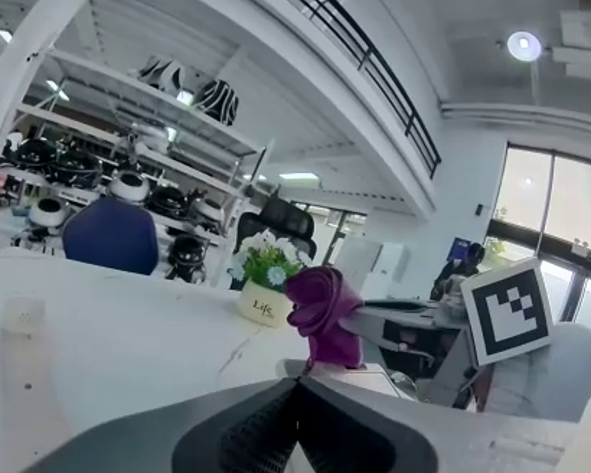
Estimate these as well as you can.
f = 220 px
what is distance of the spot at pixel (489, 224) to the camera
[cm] ~300 cm.
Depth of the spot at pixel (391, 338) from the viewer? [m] ~0.17 m.
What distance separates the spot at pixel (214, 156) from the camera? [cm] ~567 cm.
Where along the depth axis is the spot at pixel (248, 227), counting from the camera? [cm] ~115 cm.
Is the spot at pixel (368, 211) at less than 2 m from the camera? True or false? False.
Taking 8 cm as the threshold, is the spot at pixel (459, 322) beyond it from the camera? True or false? True.
